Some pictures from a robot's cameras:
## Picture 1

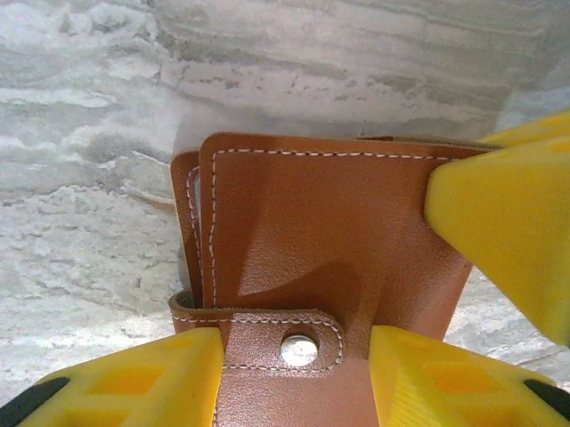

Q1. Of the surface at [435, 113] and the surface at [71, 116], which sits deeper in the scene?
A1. The surface at [435, 113]

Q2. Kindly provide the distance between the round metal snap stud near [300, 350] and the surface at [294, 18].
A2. 8.1 cm

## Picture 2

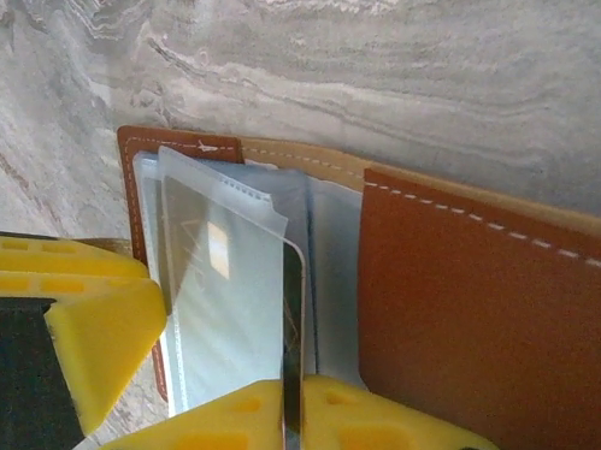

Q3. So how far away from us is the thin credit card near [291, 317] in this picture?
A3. 8.9 cm

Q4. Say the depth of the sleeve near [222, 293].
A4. 12.0 cm

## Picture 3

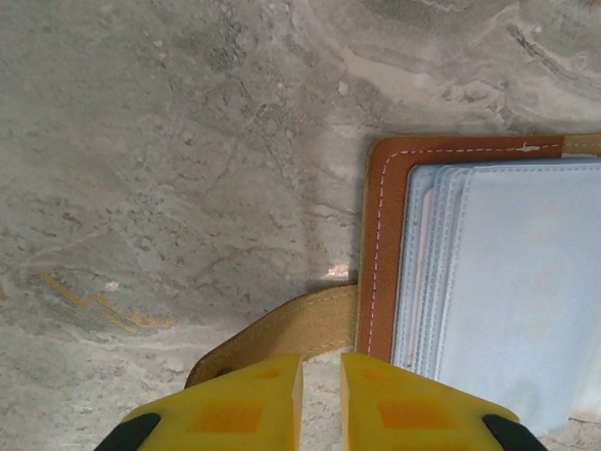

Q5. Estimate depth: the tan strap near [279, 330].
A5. 11.3 cm

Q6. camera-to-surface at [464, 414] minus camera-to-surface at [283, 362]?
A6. -2.1 cm

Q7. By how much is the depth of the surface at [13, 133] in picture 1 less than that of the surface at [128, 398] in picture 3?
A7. 3.8 cm

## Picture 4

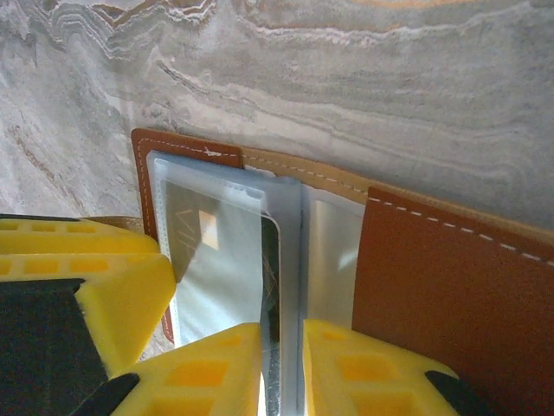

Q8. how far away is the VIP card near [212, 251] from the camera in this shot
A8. 10.5 cm

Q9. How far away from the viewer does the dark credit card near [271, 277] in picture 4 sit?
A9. 9.0 cm

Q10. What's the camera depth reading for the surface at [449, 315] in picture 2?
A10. 7.6 cm

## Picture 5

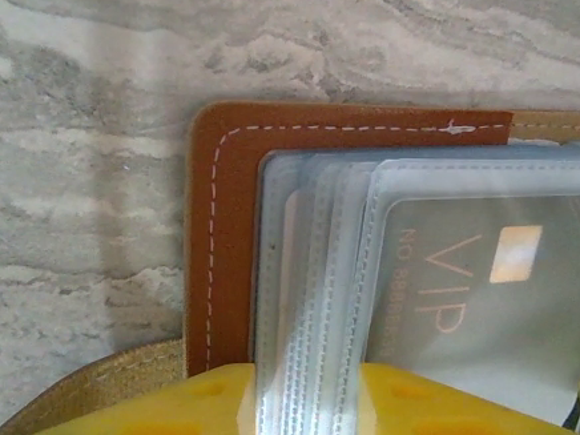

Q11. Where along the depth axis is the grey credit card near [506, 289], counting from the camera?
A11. 9.2 cm

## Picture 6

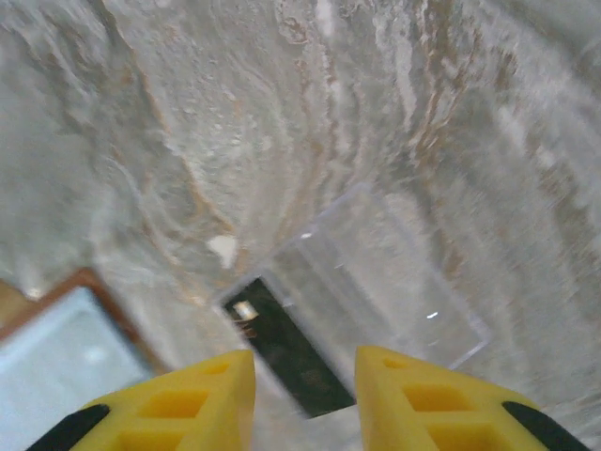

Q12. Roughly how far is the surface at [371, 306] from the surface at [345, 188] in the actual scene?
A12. 8.1 cm

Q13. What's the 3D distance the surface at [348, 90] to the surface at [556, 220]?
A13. 17.3 cm

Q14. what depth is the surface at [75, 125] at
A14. 24.1 cm

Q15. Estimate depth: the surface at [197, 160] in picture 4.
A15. 10.8 cm

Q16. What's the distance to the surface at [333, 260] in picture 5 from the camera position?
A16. 8.2 cm

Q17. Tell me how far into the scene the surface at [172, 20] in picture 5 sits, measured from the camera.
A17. 7.1 cm

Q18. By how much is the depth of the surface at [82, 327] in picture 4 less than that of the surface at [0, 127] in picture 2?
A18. 14.9 cm

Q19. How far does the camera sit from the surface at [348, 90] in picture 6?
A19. 25.6 cm

